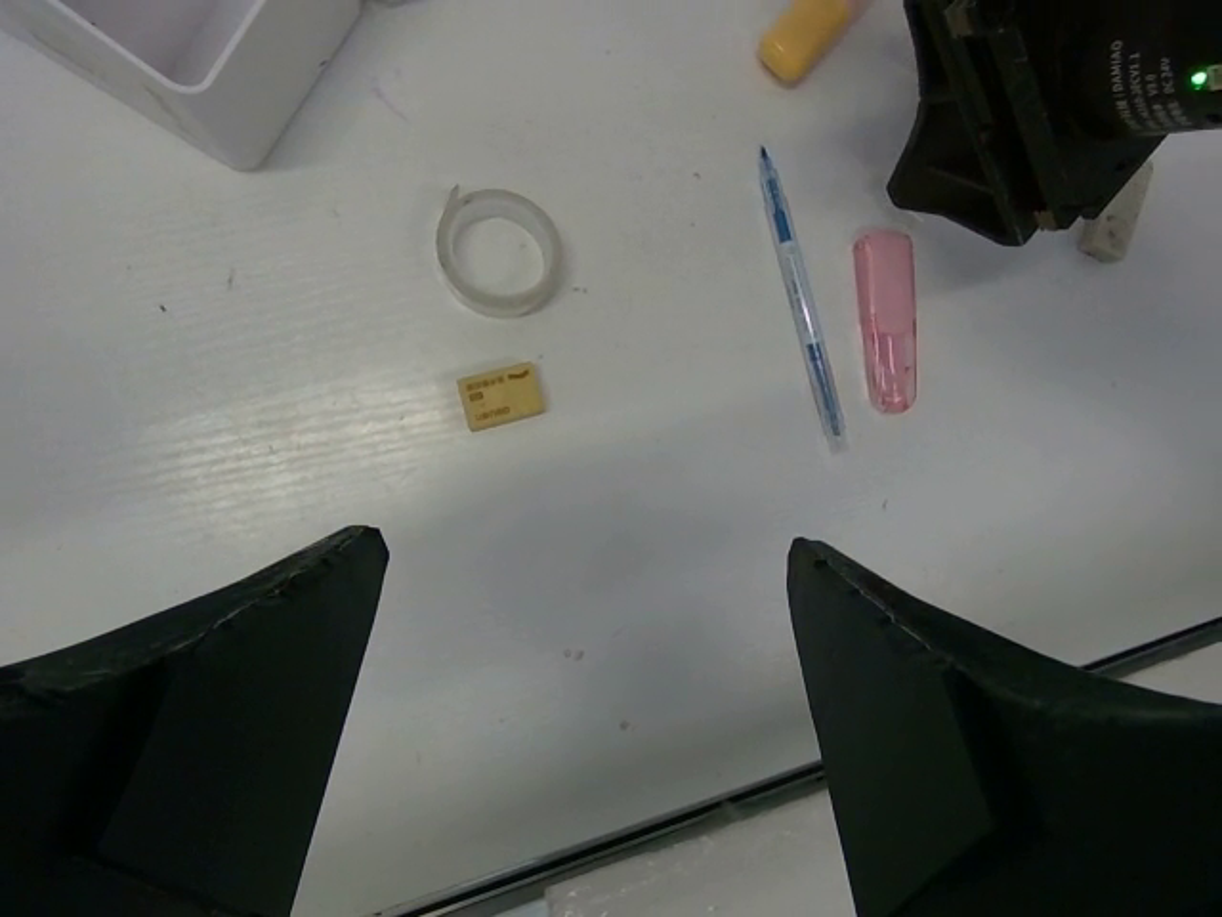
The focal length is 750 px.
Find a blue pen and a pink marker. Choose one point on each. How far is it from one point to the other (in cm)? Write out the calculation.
Blue pen: pixel (791, 262), depth ≈ 34.8 cm
Pink marker: pixel (884, 249), depth ≈ 35.1 cm
Gap across the image ≈ 4.5 cm
Depth gap = 35.1 − 34.8 = 0.3 cm
Straight-line distance = √(gap across the image² + depth gap²) = √(4.5² + 0.3²) = 4.5 cm
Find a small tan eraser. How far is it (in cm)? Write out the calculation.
Location: (503, 396)
Edges: (463, 406), (539, 387)
Apparent size = √((539 − 463)² + (406 − 387)²) = 78 px
Actual size ≈ 3.2 cm
Distance = focal length × actual size ÷ apparent size = 750 × 3.2 ÷ 78 = 30.8 cm
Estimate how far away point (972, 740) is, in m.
0.073
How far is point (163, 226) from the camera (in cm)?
29.7
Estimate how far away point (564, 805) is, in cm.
33.1
